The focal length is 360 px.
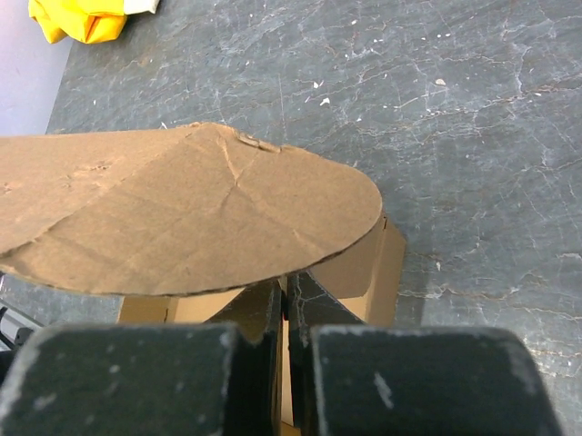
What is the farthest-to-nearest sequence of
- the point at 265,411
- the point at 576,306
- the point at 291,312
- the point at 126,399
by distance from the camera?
the point at 576,306 > the point at 291,312 > the point at 265,411 > the point at 126,399

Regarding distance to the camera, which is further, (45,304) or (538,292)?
(45,304)

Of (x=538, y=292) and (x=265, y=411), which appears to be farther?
(x=538, y=292)

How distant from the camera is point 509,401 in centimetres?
3.0

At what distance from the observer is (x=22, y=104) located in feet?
2.261

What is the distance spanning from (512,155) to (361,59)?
172mm

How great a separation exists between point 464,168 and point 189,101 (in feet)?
1.168

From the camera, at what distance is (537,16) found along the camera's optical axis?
11.08 inches

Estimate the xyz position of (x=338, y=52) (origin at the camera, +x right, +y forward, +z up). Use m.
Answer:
(0.050, 0.371, 0.176)

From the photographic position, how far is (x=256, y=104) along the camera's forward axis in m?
0.414

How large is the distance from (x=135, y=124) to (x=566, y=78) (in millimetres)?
517

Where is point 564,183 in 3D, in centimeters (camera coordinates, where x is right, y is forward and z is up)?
(19.5, 25.1, 2.5)

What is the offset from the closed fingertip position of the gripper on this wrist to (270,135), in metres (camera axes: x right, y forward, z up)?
(-0.021, 0.245, 0.109)

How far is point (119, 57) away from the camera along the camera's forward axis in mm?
593

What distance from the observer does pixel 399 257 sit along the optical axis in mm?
287

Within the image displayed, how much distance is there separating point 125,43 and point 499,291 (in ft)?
2.124

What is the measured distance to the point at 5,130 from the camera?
0.673 meters

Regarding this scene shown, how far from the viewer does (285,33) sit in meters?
0.415

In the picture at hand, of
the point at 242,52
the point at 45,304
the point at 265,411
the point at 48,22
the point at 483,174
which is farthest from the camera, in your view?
the point at 48,22

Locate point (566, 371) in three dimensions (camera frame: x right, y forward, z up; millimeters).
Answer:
(181, 230, -100)

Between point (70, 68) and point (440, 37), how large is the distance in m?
0.681

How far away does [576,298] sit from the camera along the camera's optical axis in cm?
23.5

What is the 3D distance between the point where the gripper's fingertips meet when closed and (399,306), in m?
0.177

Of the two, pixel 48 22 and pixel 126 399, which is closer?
pixel 126 399

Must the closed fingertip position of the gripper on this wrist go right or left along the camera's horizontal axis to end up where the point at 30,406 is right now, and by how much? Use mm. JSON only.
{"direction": "left", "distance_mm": 20}

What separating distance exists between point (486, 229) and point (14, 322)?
0.692 meters

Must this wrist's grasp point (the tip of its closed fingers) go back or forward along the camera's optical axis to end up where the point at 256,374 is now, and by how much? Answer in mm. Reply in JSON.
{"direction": "back", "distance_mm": 101}
